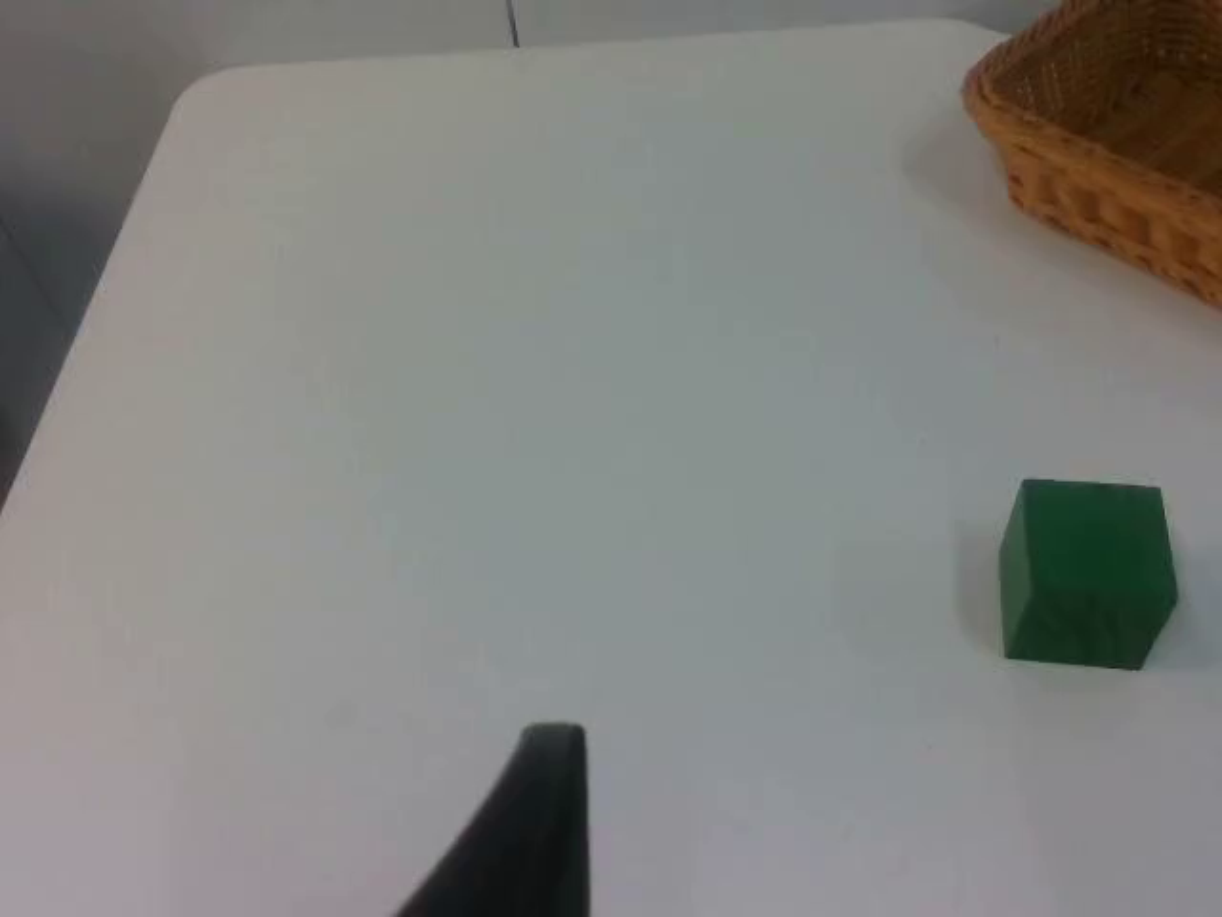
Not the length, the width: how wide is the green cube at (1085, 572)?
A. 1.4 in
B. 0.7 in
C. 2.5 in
C

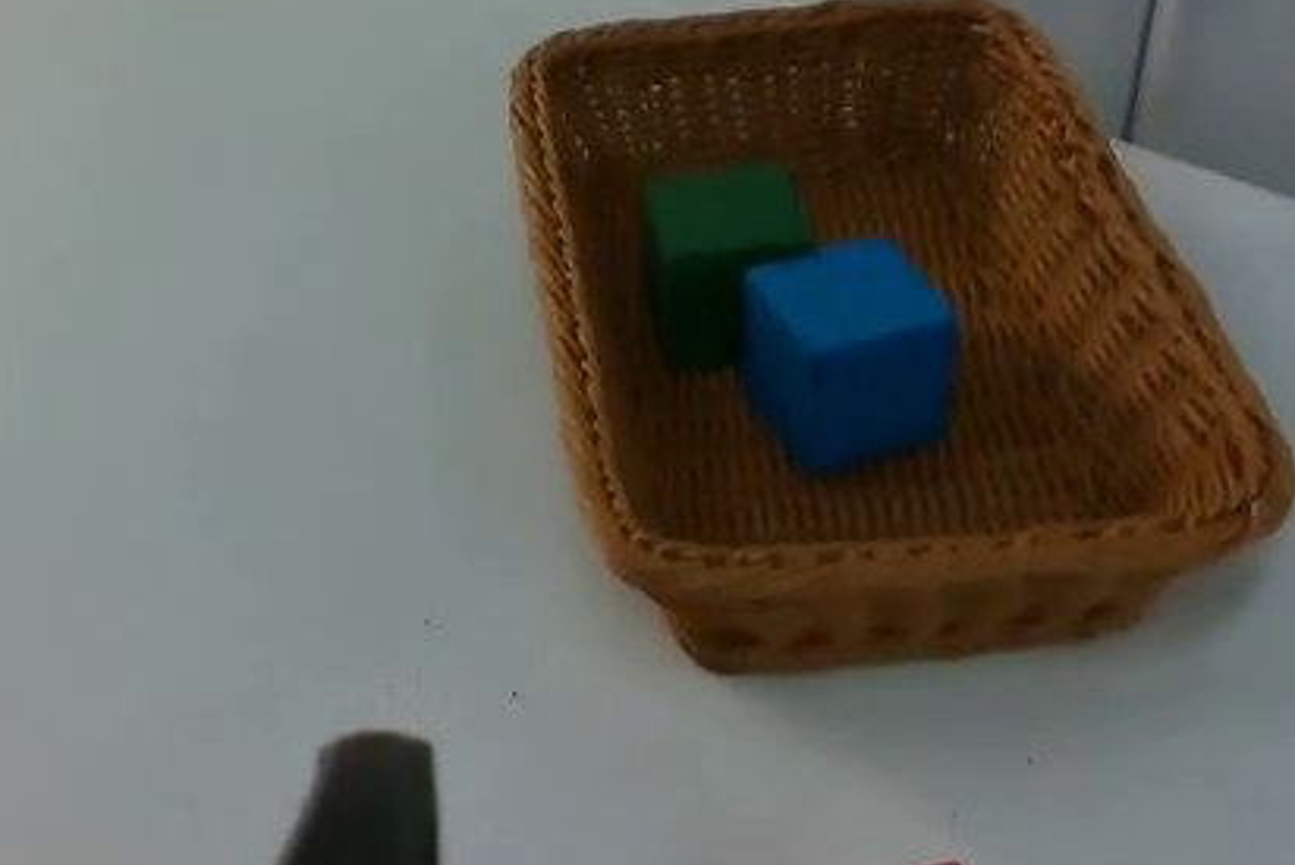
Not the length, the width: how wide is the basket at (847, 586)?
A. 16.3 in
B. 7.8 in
B

